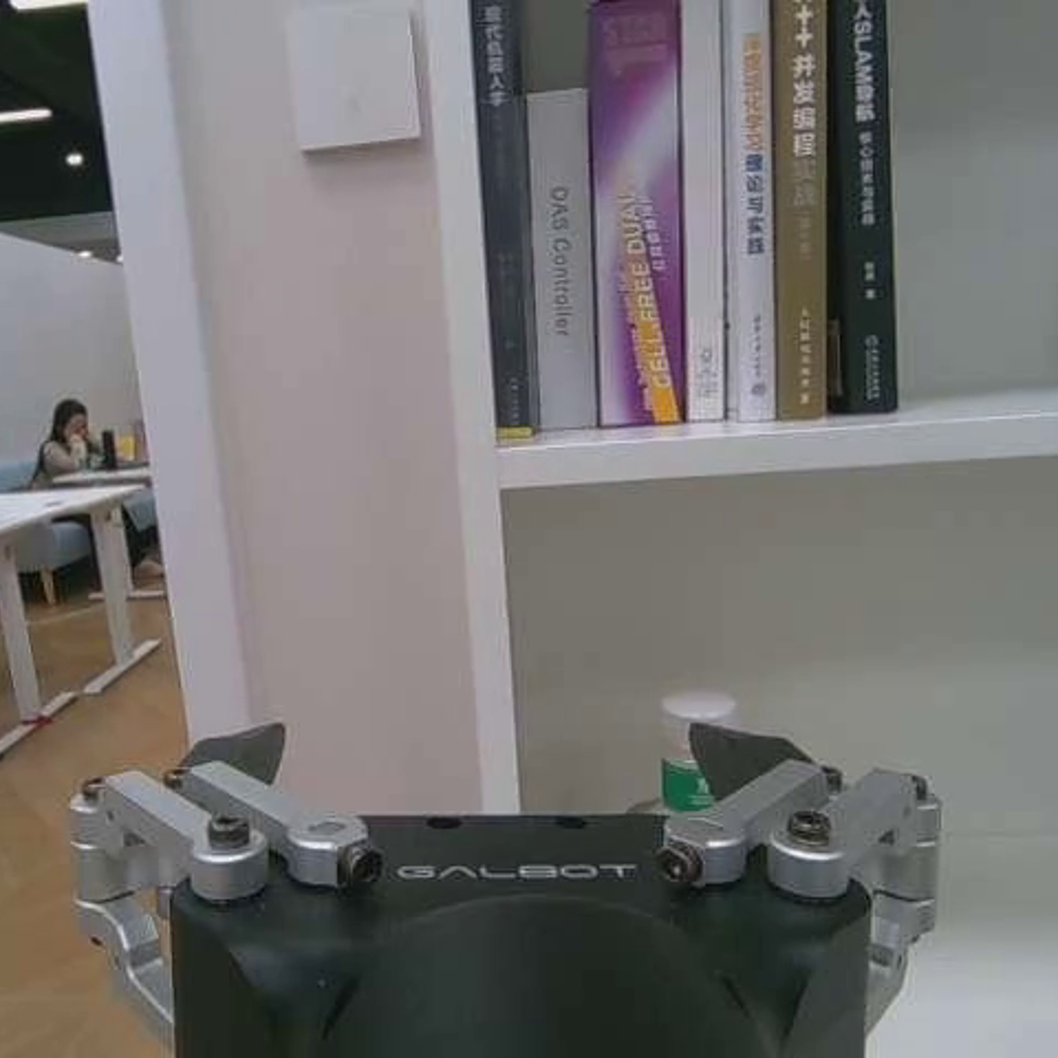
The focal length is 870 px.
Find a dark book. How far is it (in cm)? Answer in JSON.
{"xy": [865, 241], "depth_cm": 40.7}
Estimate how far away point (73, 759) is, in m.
2.71
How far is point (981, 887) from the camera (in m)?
0.60
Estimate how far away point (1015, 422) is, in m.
0.37
